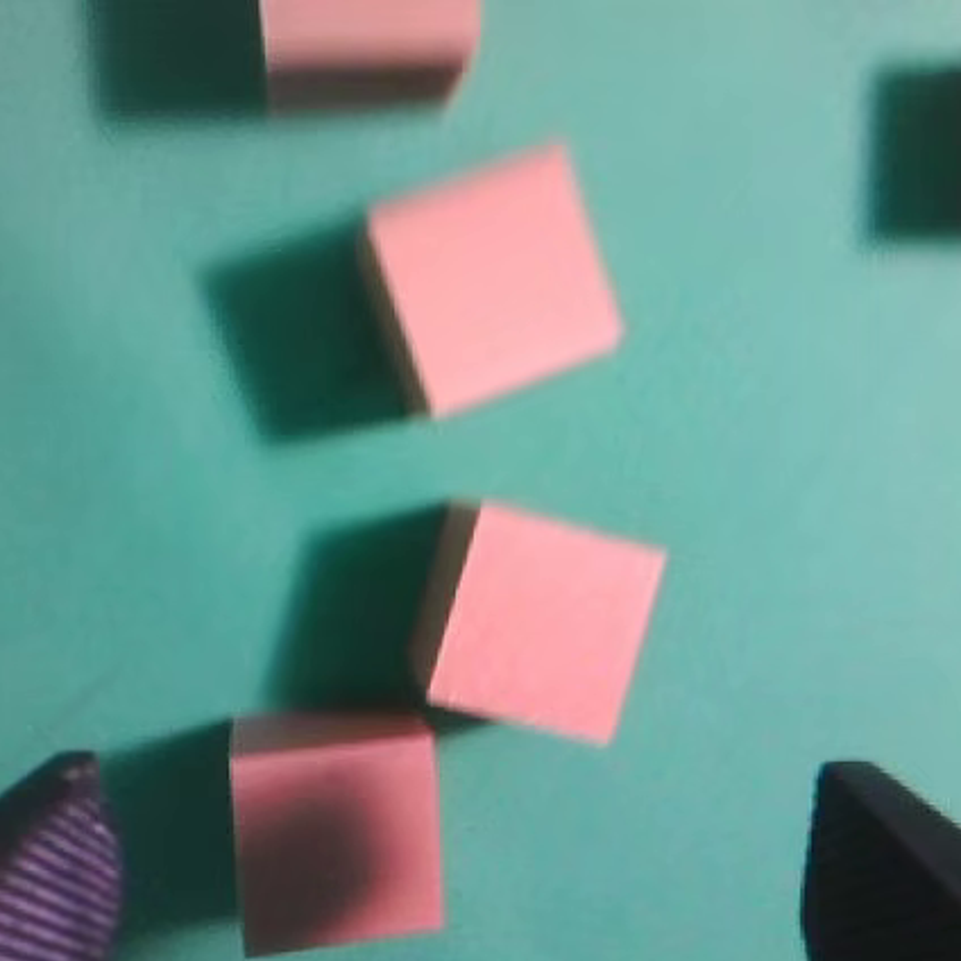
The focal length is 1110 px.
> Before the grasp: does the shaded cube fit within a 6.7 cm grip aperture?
yes
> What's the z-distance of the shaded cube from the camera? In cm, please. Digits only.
17.6
